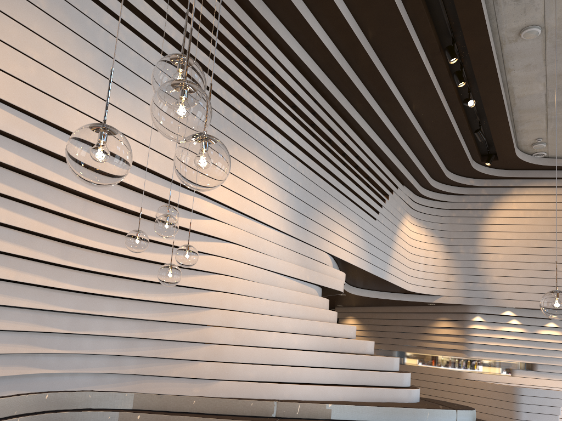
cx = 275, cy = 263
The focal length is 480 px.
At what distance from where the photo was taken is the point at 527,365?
40.8 feet

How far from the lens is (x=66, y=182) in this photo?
3557 millimetres

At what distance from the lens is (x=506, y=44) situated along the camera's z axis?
7.20 m

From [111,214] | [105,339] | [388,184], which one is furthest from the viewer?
[388,184]

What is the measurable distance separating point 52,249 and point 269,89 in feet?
11.1

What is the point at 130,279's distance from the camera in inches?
182

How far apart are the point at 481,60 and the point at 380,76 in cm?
154

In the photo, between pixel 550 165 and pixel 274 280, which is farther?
pixel 550 165

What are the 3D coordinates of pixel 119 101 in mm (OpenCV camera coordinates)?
(-1234, -1280, 3826)

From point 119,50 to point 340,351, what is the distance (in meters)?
4.02

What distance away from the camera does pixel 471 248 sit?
38.5 ft

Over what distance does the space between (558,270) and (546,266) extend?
0.83 feet

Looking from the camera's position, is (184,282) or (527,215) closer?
(184,282)

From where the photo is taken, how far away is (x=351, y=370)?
224 inches

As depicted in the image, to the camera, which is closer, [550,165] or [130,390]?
[130,390]

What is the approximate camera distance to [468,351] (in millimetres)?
12038

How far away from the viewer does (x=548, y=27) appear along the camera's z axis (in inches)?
266

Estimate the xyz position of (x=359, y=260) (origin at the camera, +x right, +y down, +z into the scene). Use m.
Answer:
(1.48, -0.04, 8.50)

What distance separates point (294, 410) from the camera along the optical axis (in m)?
5.05

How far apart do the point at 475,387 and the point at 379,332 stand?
3.36m

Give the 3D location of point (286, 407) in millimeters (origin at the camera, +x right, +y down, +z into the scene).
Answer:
(113, 1503, 5037)

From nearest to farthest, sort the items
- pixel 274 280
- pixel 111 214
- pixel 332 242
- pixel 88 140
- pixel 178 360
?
pixel 88 140, pixel 111 214, pixel 178 360, pixel 274 280, pixel 332 242

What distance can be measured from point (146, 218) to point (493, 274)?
9510mm
